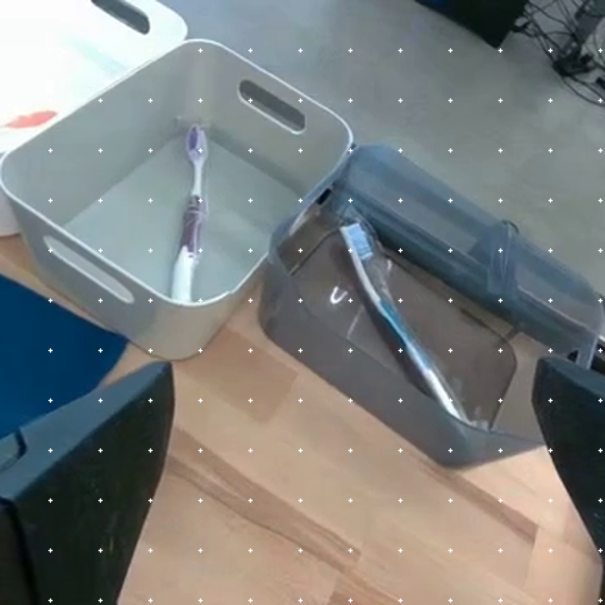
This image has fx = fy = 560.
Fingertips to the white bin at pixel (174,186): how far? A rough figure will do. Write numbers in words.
thirty-four centimetres
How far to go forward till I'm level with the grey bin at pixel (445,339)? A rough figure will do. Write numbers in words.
twenty-seven centimetres
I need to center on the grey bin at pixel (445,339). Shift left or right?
right
